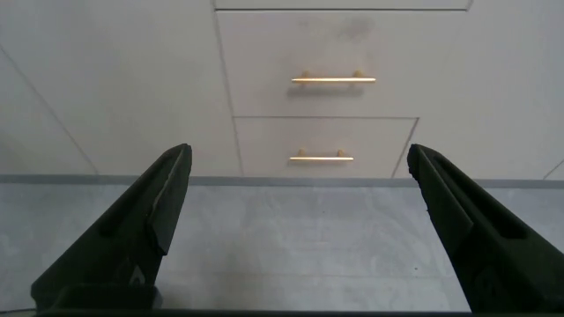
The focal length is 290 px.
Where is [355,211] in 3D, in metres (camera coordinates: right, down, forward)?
(0.213, 0.157, 0.825)

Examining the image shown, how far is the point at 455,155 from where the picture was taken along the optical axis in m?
0.71

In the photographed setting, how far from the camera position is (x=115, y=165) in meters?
0.74

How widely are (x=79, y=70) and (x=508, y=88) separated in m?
0.82

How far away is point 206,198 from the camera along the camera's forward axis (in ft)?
2.77

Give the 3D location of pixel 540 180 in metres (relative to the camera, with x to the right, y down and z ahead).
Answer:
(0.785, 0.073, 0.867)

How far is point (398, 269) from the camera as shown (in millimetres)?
725

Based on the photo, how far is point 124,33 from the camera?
48.4 centimetres

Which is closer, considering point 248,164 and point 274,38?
point 274,38

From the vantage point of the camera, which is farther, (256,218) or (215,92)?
(256,218)

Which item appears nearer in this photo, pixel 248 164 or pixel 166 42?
pixel 166 42

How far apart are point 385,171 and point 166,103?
0.55 m

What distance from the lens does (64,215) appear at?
2.658 ft

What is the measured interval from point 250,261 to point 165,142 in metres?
0.36

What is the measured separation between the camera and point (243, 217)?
80.3cm

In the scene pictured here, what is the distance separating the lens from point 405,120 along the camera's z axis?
61.7 centimetres

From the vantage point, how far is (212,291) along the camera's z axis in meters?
0.68

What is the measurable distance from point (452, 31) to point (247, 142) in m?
0.45

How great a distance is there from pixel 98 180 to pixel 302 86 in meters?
0.70

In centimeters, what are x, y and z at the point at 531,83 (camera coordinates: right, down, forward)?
(48.5, -14.2, 55.5)

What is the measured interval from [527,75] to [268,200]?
64.7 cm
